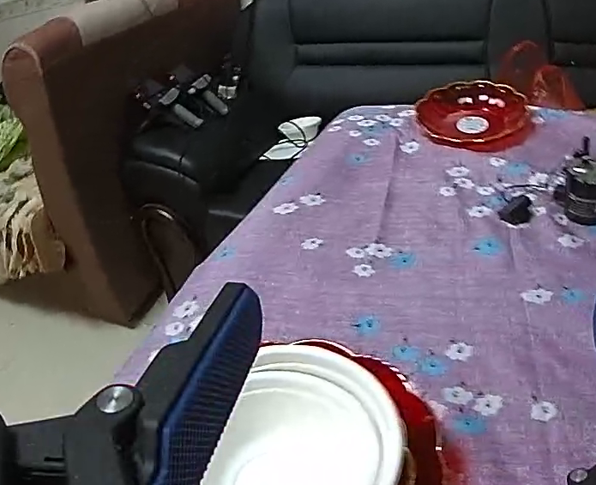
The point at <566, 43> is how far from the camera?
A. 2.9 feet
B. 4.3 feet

B

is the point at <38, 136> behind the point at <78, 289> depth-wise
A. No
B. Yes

A

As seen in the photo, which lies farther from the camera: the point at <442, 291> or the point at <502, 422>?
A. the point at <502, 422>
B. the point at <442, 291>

B

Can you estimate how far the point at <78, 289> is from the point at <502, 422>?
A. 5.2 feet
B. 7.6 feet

A

